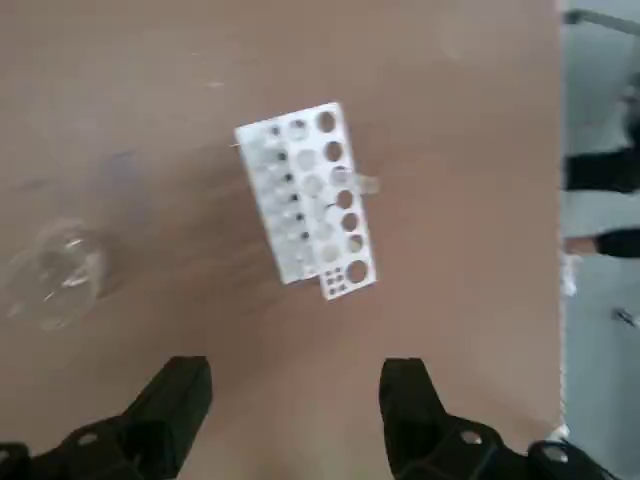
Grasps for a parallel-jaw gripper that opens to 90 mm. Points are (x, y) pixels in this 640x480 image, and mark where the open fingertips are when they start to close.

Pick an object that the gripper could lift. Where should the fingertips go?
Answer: [[293, 212], [359, 194]]

